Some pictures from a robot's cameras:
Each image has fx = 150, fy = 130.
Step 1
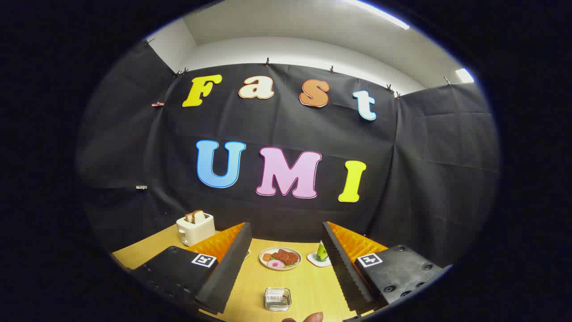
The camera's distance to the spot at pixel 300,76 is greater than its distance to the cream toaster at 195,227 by 30.4 cm.
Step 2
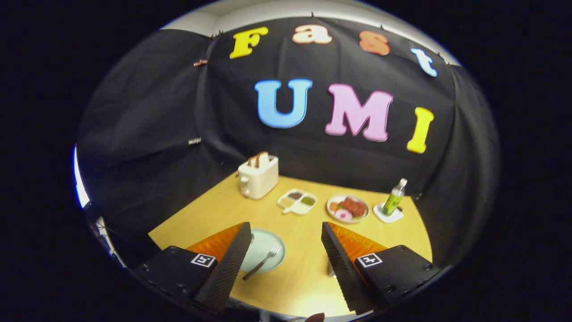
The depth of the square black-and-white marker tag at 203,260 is 6.2 cm.
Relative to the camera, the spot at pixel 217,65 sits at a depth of 69.1 cm.
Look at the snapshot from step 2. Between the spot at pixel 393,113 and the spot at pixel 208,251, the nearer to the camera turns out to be the spot at pixel 208,251.
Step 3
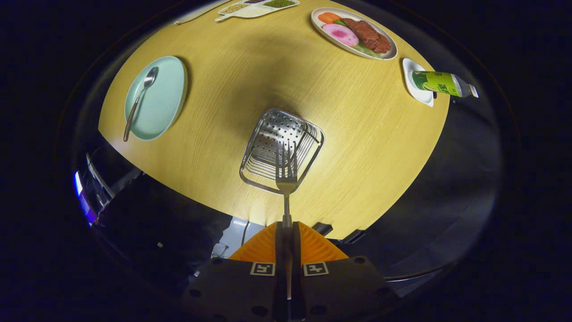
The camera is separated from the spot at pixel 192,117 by 21.2 cm.
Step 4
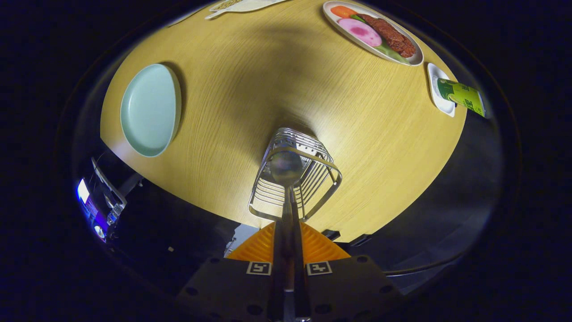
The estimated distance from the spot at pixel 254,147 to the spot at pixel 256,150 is 0.6 cm.
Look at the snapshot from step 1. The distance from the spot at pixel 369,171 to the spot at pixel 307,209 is 48.8 cm.
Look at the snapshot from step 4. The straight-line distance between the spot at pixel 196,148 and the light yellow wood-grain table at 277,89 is 17.3 cm.
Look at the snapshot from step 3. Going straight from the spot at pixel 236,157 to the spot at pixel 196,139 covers 9.0 cm.
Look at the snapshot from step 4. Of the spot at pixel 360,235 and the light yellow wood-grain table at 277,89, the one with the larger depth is the spot at pixel 360,235.
